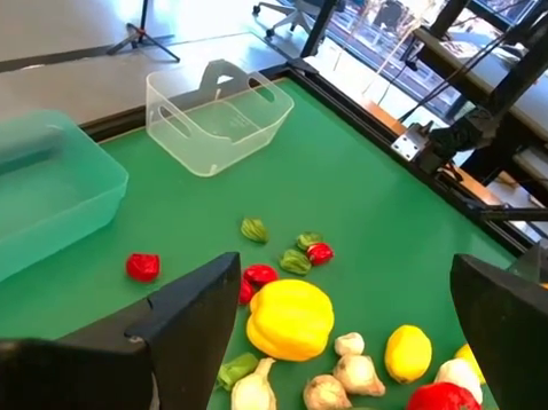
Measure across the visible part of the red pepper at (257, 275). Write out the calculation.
Real span: about 3.3 cm
Edges: (247, 280), (273, 268)
Span in pixels = sqrt((273 - 247)^2 + (280 - 268)^2) = 29 px
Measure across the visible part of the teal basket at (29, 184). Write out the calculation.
Real span: about 14.2 cm
Edges: (1, 122), (34, 262)
Span in pixels = sqrt((34 - 1)^2 + (262 - 122)^2) = 144 px
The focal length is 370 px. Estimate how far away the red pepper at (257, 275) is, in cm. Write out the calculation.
Depth = focal length * real span / span in pixels = 370 * 3.3 / 29 = 42.1 cm
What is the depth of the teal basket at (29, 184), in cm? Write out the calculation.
Depth = focal length * real span / span in pixels = 370 * 14.2 / 144 = 36.5 cm
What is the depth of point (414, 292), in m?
0.544
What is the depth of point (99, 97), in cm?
179.4
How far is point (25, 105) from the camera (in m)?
1.572
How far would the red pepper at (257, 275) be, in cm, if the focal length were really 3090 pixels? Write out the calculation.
Depth = focal length * real span / span in pixels = 3090 * 3.3 / 29 = 351.6 cm
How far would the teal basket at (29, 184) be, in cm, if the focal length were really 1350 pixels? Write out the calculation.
Depth = focal length * real span / span in pixels = 1350 * 14.2 / 144 = 133.1 cm
